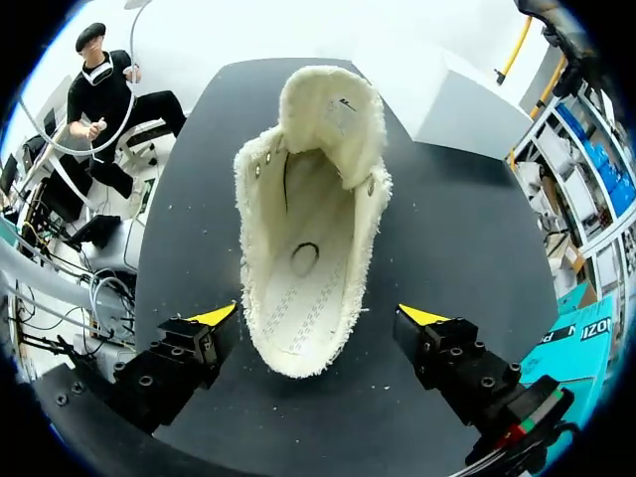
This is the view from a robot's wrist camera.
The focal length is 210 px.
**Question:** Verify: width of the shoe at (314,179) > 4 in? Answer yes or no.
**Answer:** no

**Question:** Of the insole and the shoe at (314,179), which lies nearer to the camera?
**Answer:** the insole

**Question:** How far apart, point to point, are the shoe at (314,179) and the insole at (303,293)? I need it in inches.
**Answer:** 4.6 in

